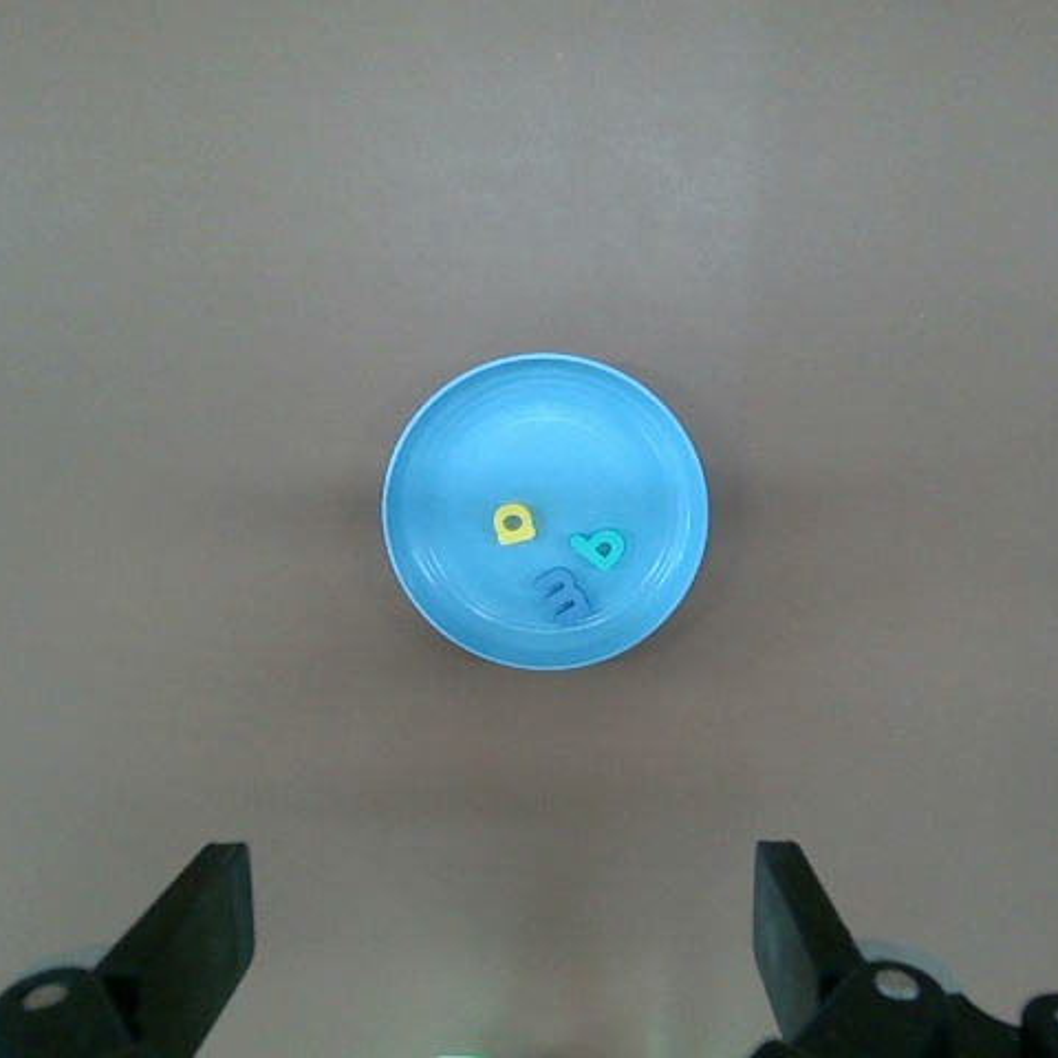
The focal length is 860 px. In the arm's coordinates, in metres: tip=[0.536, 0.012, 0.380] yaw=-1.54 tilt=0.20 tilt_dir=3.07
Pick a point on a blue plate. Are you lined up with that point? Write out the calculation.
Blue plate: pixel (545, 505)
Spot straight below the gripper: (555, 465)
Error right in the picture: about -0.007 m
Error up in the picture: about -0.026 m
Picture right, in the arm's axes = (cos(yaw), sin(yaw)) = (cos(-1.54), sin(-1.54)) = (0.031, -1.000)
Picture up, in the arm's axes = (-sin(yaw), cos(yaw)) = (1.000, 0.031)
Move = error right * picture right + error up * picture up = -0.007 * (0.031, -1.000) + (-0.026) * (1.000, 0.031) = (-0.026, 0.006) m
Goal = tip + move = (0.536, 0.012) + (-0.026, 0.006) = (0.510, 0.018) m
Distance to move = sqrt((-0.026)^2 + 0.006^2) = 0.027 m
Lined up (within 0.02 m)? 0.027 >= 0.02, so no
